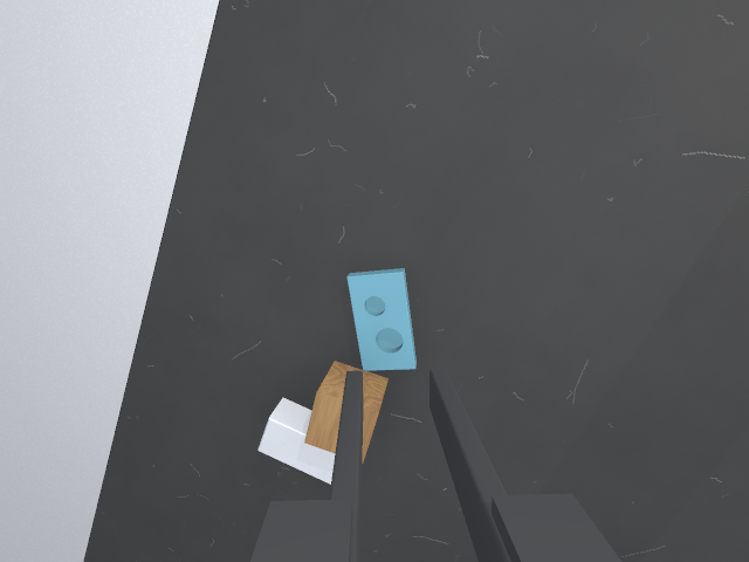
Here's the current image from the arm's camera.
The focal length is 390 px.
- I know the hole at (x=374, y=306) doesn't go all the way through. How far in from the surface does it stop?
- 5 millimetres.
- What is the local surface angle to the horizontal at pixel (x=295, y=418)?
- 90°.
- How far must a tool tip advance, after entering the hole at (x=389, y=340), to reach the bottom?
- 6 millimetres.
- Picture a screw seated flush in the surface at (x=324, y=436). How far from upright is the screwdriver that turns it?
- 0°.
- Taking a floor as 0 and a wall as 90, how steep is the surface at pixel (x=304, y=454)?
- 0°.
